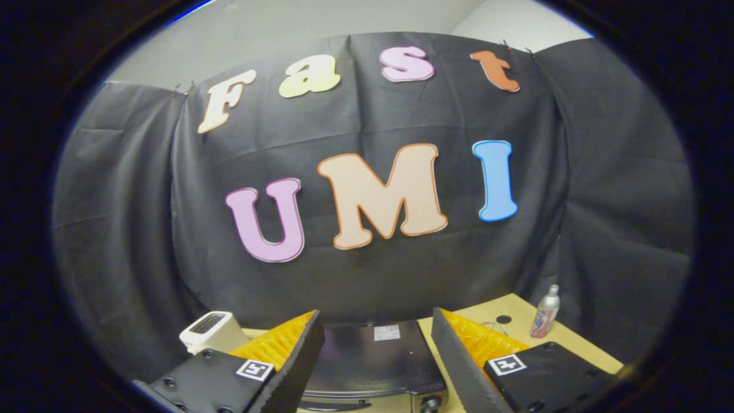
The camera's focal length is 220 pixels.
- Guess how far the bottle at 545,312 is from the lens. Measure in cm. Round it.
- around 36cm
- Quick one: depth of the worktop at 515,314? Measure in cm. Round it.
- around 52cm
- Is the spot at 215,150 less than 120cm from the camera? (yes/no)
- yes
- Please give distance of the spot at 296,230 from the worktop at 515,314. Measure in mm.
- around 798mm
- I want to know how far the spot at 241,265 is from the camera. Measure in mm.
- around 683mm
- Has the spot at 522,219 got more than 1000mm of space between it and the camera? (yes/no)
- no
